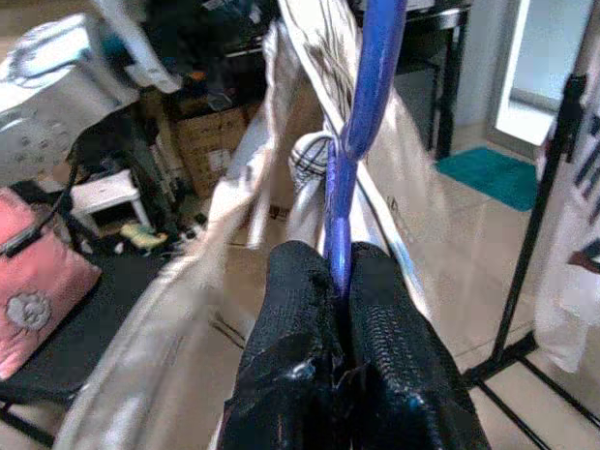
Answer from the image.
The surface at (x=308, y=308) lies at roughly 6.7 centimetres from the camera.
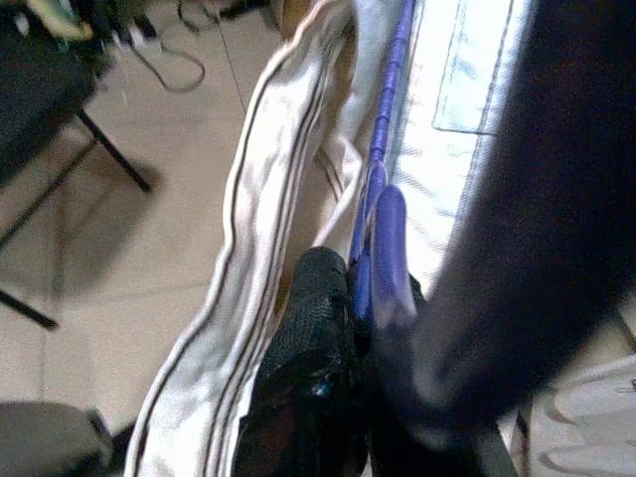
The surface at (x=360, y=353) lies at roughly 7.6 centimetres from the camera.
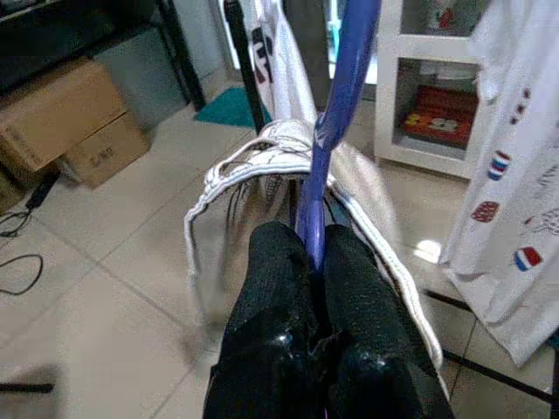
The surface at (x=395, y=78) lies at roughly 95.1 centimetres from the camera.
